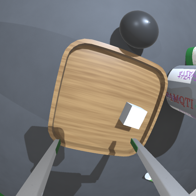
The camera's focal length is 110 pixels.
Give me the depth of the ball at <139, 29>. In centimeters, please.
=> 8.2 cm
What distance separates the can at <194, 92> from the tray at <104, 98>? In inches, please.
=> 4.1 in
